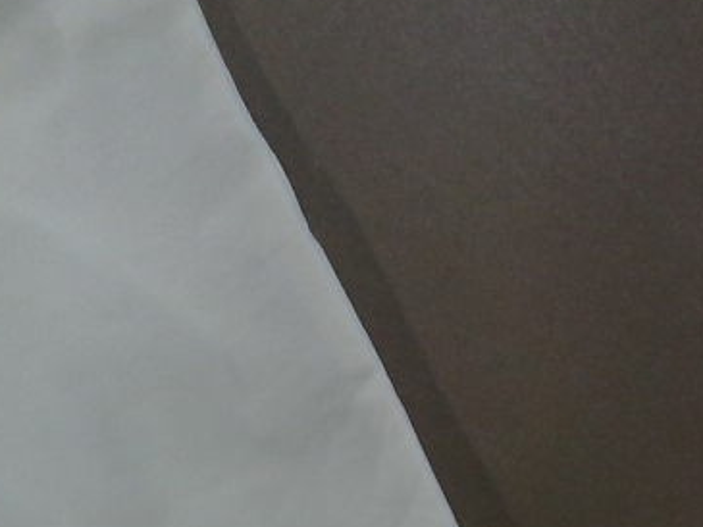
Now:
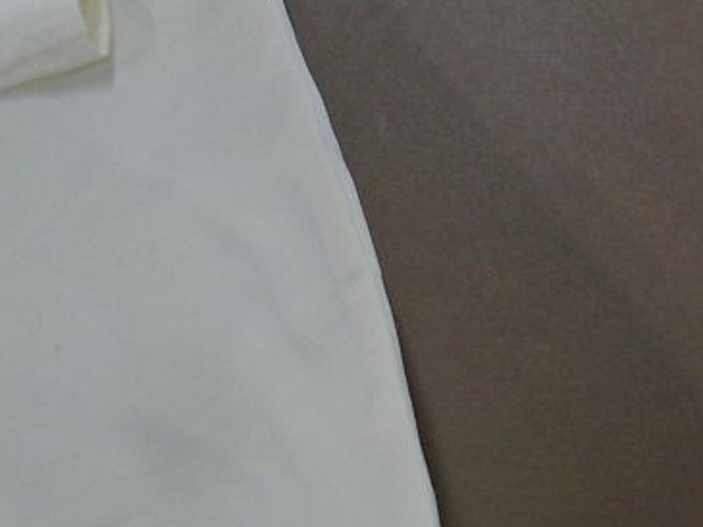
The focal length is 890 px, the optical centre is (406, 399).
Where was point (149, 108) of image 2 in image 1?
[9, 140]
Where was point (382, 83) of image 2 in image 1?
[307, 115]
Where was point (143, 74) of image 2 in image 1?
[3, 96]
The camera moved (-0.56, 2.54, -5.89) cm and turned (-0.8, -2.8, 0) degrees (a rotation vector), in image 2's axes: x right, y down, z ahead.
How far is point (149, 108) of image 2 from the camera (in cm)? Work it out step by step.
Match in image 1: (9, 140)
Lens distortion: small
Without the rotation = (9, 140) rotated by (0.8, 2.8, 0) degrees = (59, 132)
Shift in x = 59 - 149 = -90 px
Pixels from centre = 59 - 406 = -347 px
Depth = (focal length * move right - pixels from centre * move ahead) / shift = (890 * (-0.56) - (-347) * (-5.89)) / (-90) = (-498.4 - 2043.83) / (-90) = -2542.23 / (-90) = 28.2 cm
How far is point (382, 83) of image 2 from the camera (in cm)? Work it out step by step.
Match in image 1: (307, 115)
Lens distortion: small
Without the rotation = (307, 115) rotated by (0.8, 2.8, 0) degrees = (350, 102)
Shift in x = 350 - 382 = -32 px
Pixels from centre = 350 - 406 = -56 px
Depth = (focal length * move right - pixels from centre * move ahead) / shift = (890 * (-0.56) - (-56) * (-5.89)) / (-32) = (-498.4 - 329.84) / (-32) = -828.24 / (-32) = 25.9 cm
